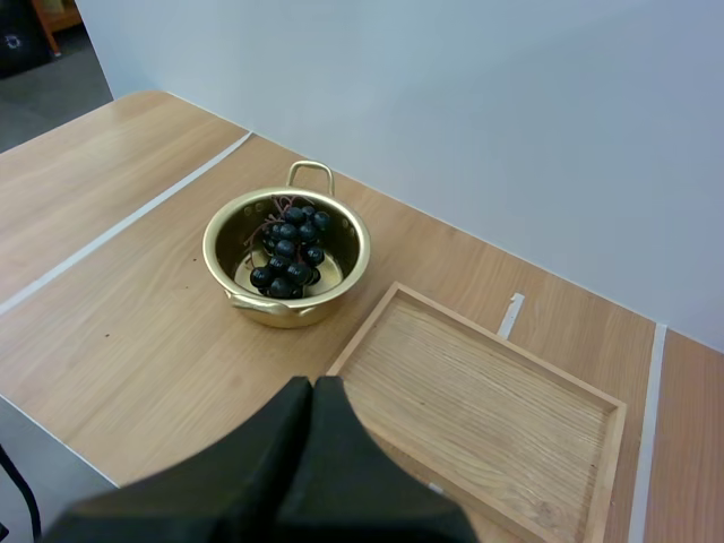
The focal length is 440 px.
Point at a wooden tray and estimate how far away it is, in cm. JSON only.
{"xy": [503, 432], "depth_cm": 40.5}
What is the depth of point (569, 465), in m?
0.393
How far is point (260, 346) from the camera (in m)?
0.441
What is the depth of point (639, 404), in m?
0.450
